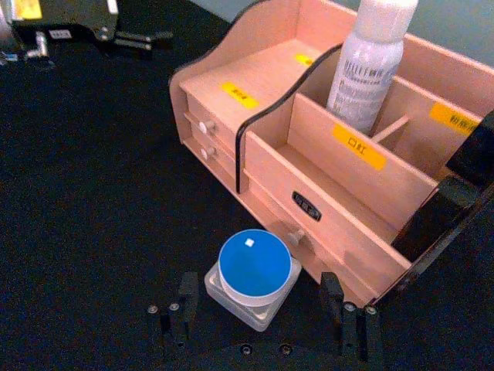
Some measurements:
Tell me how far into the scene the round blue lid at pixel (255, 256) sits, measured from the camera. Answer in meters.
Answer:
0.225 meters.
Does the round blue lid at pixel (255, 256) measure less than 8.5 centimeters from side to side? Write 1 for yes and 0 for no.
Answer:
1
